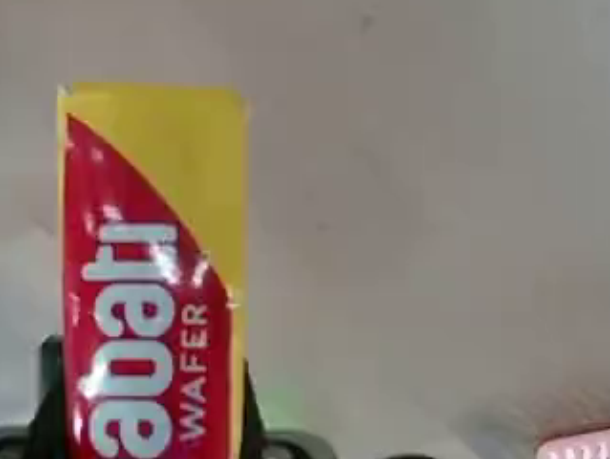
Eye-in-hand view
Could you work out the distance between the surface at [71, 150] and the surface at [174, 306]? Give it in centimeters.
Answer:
2.9
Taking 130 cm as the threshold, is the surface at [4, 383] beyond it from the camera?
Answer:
No
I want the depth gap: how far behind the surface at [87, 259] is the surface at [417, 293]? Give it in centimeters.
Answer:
59.3
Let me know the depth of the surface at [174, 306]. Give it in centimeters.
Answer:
11.4
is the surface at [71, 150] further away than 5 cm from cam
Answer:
Yes
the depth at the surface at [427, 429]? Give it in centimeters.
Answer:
88.1
